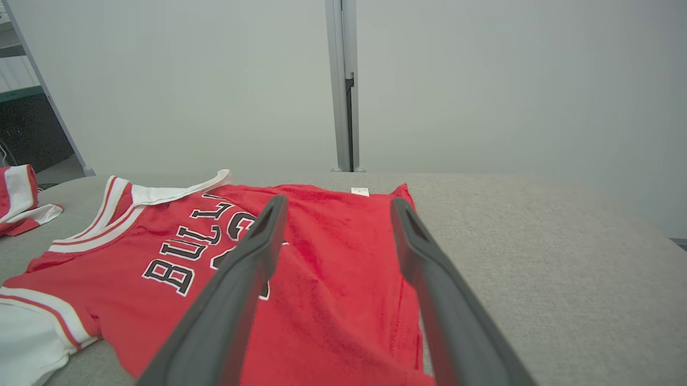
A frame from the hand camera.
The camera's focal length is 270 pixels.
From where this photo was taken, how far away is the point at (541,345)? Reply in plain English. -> Roughly 0.18 meters.
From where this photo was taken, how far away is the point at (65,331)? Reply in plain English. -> Roughly 0.19 meters.
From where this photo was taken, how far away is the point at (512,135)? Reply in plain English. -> Roughly 0.65 meters.
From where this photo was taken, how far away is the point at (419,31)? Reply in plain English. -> Roughly 0.58 meters.
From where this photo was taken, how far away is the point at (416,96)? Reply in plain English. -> Roughly 0.65 meters.
